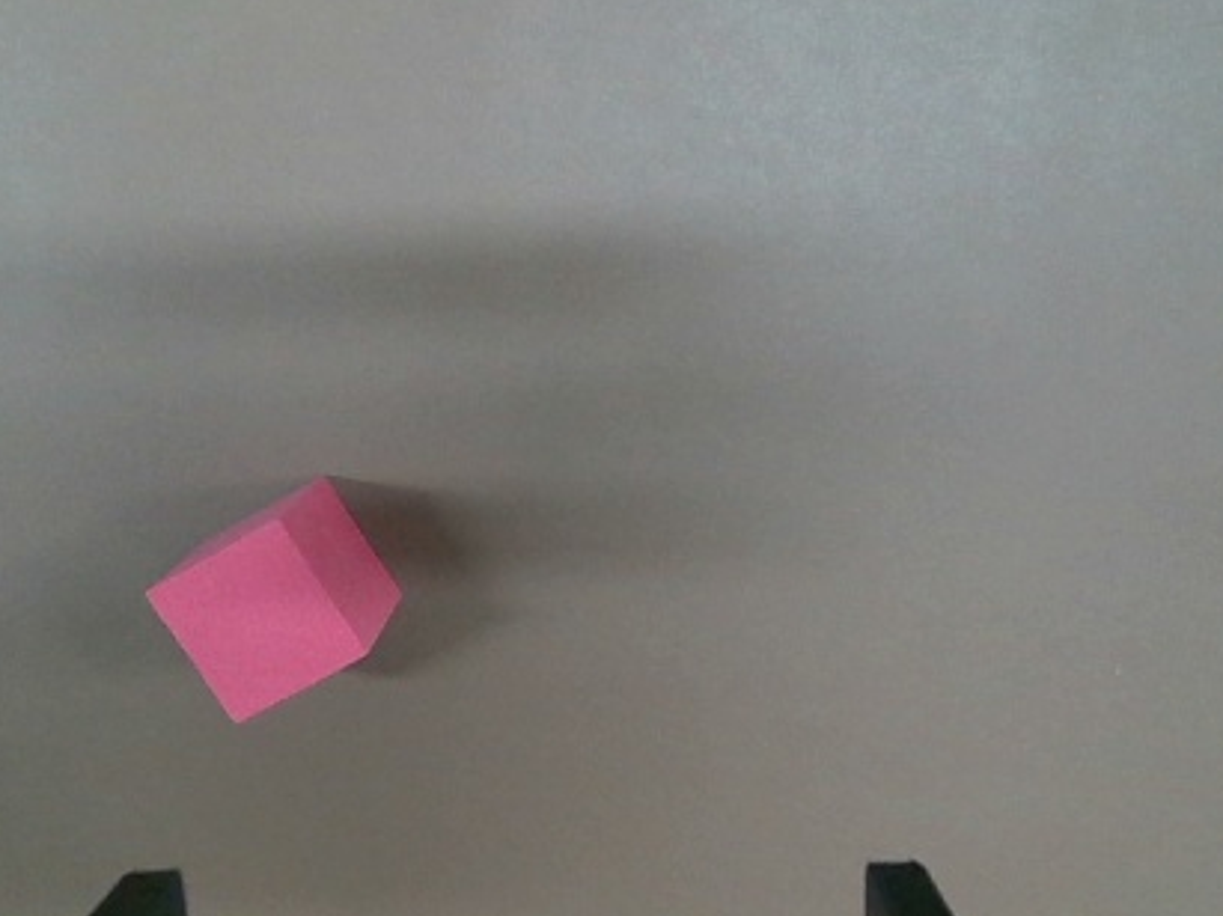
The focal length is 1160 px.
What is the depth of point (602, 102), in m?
0.42
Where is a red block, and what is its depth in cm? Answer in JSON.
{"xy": [272, 596], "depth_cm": 41.3}
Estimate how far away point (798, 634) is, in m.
0.47
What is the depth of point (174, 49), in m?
0.43
